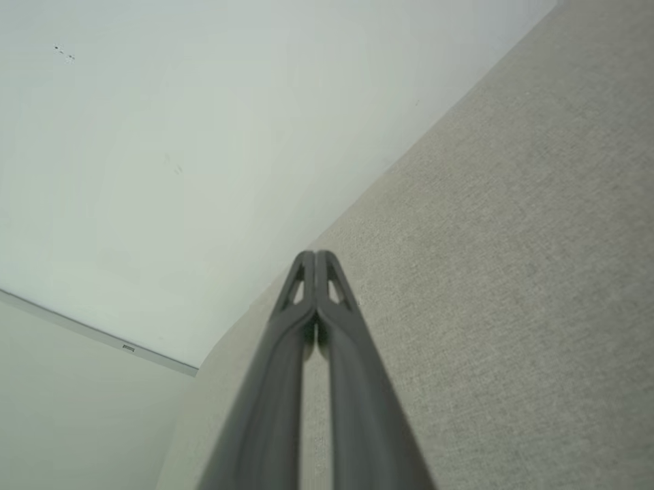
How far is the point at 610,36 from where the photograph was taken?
0.792ft

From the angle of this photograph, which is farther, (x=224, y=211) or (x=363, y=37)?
(x=224, y=211)

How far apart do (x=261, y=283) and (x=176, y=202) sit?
0.933 feet

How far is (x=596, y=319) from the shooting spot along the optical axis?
163mm

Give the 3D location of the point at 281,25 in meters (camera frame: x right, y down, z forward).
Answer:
(-0.070, -0.336, 0.498)

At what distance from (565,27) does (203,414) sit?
2.192ft

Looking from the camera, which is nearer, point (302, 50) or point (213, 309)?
point (302, 50)

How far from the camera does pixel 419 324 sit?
0.247 m

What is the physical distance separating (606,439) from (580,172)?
0.487 feet

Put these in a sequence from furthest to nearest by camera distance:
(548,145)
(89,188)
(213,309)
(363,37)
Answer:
(213,309), (89,188), (363,37), (548,145)

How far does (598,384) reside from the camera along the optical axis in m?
0.151

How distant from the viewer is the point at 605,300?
0.163 m

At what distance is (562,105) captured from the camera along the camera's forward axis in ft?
0.808

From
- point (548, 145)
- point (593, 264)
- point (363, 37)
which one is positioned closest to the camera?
point (593, 264)

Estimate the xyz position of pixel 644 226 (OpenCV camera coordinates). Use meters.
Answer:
(0.157, -0.009, 0.164)

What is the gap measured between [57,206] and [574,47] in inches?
37.34

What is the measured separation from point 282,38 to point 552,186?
461 millimetres

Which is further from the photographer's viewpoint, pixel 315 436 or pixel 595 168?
pixel 315 436

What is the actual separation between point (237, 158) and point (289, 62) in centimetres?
20.0

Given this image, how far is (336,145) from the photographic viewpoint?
612 mm

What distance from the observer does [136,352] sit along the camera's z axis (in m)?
1.066

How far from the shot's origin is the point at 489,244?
9.21 inches

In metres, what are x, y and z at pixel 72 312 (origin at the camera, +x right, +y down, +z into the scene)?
(-0.785, 0.209, 0.981)
